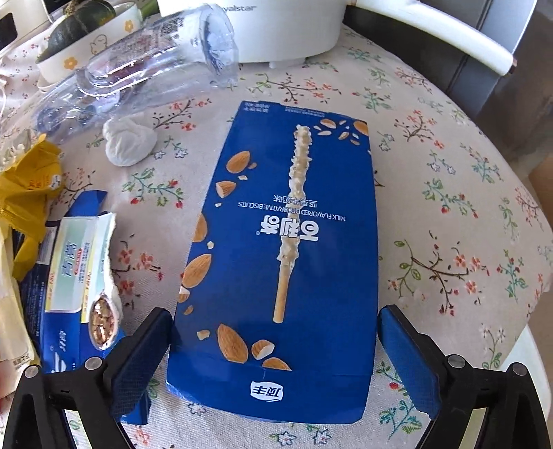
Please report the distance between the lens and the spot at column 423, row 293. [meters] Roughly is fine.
0.13
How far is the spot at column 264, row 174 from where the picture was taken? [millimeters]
127
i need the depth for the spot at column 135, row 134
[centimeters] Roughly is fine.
15
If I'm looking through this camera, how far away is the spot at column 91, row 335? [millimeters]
94
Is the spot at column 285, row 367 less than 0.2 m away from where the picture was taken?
yep
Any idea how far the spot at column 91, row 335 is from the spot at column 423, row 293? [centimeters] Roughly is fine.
20
